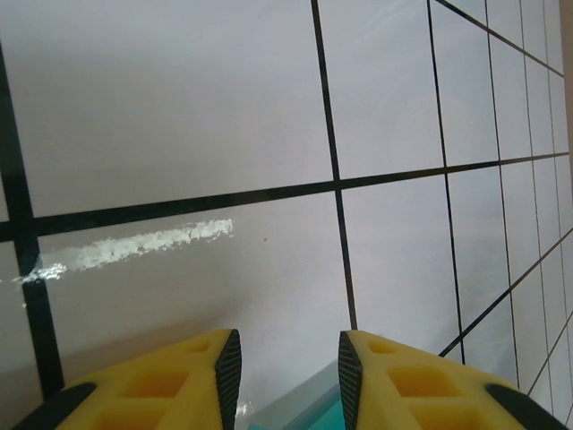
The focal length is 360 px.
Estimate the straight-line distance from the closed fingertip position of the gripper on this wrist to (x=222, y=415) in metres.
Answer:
0.02

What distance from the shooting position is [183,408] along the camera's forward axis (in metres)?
0.06

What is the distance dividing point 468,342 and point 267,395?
6.44 inches

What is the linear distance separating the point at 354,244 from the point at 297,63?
0.236ft

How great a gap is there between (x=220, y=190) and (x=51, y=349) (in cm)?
5.5

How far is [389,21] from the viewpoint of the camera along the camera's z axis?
167 millimetres

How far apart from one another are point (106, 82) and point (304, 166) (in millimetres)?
66

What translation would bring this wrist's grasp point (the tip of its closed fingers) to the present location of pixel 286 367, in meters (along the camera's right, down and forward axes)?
(-0.001, 0.016, 0.023)

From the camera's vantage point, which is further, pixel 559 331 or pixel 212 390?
pixel 559 331

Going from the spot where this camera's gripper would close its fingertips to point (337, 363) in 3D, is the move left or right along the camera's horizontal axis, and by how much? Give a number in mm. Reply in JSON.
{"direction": "right", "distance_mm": 18}

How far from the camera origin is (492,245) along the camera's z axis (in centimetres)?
25.4

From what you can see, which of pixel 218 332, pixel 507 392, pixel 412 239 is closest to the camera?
pixel 507 392

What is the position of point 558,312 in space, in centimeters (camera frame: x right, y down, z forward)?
(30.6, 10.7, 39.3)

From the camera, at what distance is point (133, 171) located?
8.5 cm

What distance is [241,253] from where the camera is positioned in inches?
4.17

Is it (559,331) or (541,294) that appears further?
(559,331)

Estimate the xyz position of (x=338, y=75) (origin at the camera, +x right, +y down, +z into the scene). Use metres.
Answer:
(0.021, -0.056, 0.140)

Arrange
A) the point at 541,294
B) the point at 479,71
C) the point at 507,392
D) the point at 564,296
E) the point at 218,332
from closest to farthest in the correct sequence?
the point at 507,392 < the point at 218,332 < the point at 479,71 < the point at 541,294 < the point at 564,296

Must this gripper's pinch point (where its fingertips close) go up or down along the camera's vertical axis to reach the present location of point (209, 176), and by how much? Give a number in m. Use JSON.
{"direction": "up", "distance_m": 0.046}

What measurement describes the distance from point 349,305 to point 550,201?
366 mm

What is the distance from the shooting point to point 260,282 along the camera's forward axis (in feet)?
0.36

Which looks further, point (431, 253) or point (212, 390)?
point (431, 253)

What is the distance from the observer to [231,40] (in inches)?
4.16

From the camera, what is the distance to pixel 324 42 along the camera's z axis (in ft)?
0.44

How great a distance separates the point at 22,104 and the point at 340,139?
102 millimetres

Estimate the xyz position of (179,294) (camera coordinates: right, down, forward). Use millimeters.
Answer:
(-27, 20, 92)

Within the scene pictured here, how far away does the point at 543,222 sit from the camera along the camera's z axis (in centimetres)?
36.0
